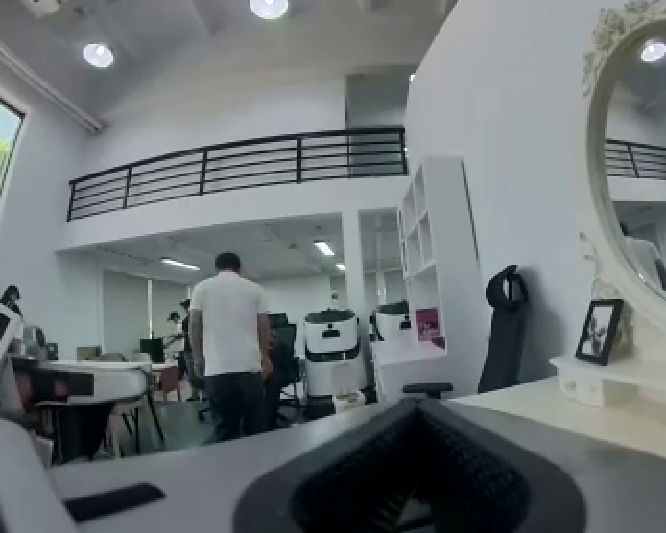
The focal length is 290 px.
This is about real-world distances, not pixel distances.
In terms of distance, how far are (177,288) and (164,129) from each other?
3.058m

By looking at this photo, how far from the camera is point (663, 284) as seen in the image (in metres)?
0.339

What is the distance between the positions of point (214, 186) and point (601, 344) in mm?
4857

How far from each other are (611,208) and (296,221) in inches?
164.11

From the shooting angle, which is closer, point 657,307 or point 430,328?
point 657,307

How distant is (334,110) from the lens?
4.576 meters

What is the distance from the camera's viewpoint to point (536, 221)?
2.796 ft

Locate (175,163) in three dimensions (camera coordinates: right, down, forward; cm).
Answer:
(-261.8, -161.3, 459.1)

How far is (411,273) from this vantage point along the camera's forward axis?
2.244 m

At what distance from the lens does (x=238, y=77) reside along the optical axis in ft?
15.565

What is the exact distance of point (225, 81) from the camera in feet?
15.671

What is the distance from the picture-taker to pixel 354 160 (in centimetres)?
434.1

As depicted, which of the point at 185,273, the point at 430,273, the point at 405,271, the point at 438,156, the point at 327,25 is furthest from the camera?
the point at 185,273

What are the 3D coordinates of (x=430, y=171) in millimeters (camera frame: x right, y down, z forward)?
(564, -576, 1613)

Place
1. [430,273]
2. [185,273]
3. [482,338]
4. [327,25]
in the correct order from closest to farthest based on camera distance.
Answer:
[482,338]
[430,273]
[327,25]
[185,273]

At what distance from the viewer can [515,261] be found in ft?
3.466

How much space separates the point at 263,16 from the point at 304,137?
1940 millimetres

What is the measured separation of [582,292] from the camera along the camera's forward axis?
625mm

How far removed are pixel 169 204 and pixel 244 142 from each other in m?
1.494

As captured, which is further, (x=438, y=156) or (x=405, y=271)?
(x=405, y=271)

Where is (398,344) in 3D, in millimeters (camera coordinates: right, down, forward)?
(491, 615, 2197)

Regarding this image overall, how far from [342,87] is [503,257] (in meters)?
4.640

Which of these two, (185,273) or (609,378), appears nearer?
(609,378)
